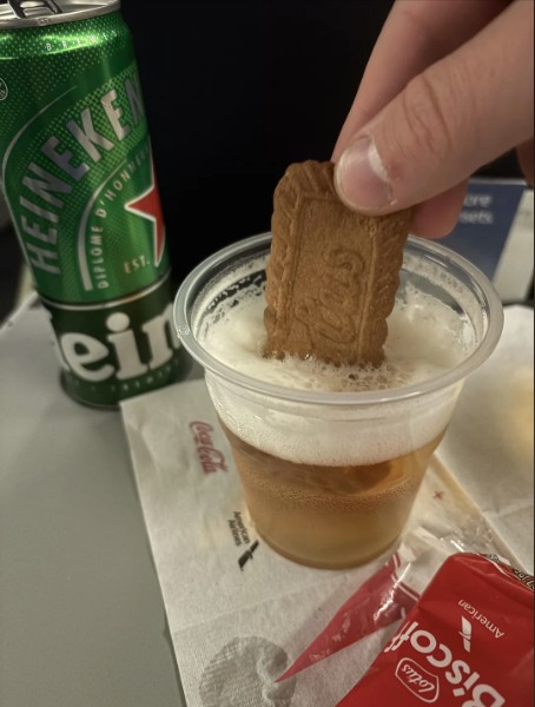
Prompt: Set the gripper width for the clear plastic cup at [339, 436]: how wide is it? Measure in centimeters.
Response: roughly 7.7 centimeters

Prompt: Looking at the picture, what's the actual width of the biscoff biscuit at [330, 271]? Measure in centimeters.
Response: roughly 3.3 centimeters

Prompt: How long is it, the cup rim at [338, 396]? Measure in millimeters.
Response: roughly 77 millimeters

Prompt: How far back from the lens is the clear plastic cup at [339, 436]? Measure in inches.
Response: roughly 7.9 inches

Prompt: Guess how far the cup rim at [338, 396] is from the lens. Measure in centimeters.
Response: roughly 18.6 centimeters

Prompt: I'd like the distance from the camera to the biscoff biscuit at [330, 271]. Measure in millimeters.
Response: roughly 205 millimeters

